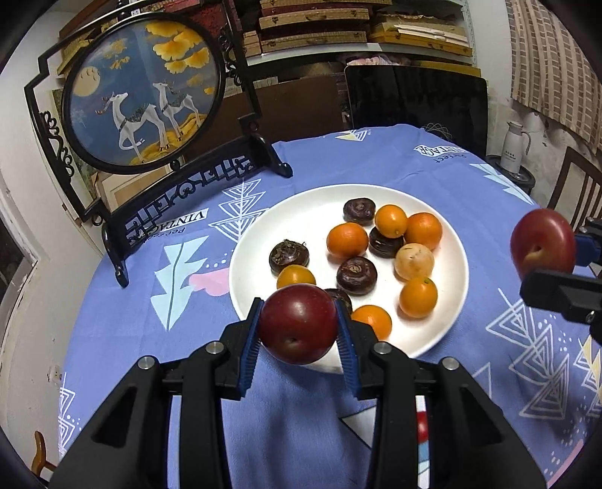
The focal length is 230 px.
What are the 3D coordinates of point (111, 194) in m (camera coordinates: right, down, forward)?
(-1.089, -0.308, 1.001)

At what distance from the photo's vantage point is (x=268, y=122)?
40.12 inches

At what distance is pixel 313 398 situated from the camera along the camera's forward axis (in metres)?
0.165

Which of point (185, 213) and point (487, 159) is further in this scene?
point (487, 159)

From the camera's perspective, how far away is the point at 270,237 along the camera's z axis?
293 millimetres

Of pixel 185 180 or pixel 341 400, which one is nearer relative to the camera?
pixel 341 400

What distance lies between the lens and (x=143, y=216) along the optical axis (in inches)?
14.18

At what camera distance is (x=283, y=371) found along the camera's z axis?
18.7 centimetres

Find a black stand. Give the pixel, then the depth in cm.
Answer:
[143, 93], 25.5 cm

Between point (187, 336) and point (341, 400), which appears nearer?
point (341, 400)

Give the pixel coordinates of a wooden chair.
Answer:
[579,181]

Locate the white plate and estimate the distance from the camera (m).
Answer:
(320, 210), 0.321 m

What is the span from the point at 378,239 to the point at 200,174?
346 mm

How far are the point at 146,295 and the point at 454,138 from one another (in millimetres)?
1525

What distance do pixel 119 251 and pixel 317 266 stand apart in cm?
35.7

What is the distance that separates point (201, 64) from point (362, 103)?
88.2cm

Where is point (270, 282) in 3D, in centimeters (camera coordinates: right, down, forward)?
(-3.0, 3.8, 25.2)

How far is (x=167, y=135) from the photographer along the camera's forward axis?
1.064ft

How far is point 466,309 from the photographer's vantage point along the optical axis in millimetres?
186

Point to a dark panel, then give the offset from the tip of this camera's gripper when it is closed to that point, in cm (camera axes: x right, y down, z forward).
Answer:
[414, 105], offset (59.6, -76.5, 78.2)

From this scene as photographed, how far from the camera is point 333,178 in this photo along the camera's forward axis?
16.08 inches

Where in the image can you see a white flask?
(514, 146)

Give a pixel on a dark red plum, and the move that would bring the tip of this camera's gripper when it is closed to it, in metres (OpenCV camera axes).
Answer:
(297,320), offset (0.000, -0.005, -0.040)
